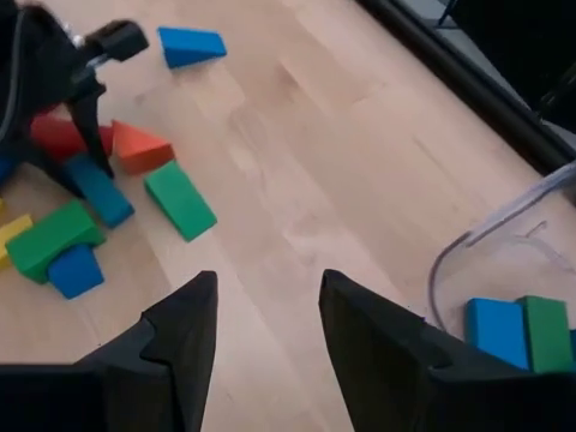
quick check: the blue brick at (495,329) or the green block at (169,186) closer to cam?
blue brick
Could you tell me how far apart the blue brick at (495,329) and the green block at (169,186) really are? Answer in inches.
9.6
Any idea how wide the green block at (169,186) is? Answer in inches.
1.2
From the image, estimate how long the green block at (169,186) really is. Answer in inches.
2.3
